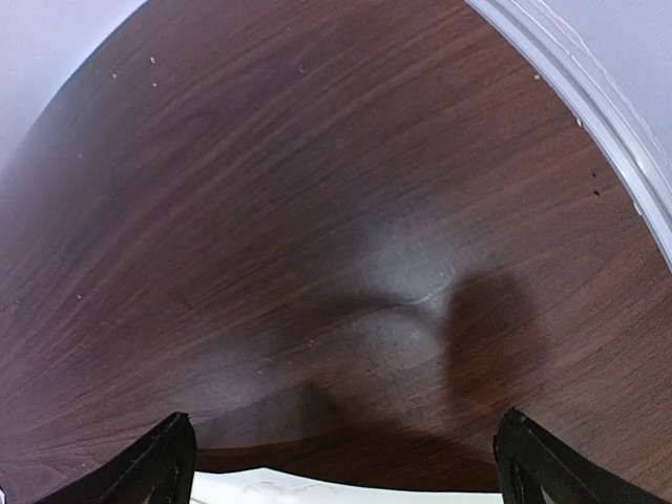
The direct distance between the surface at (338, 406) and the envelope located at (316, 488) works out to 4.7cm.
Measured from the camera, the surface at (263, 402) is 17.4cm away.
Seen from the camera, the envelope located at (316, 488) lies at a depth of 15.3cm.
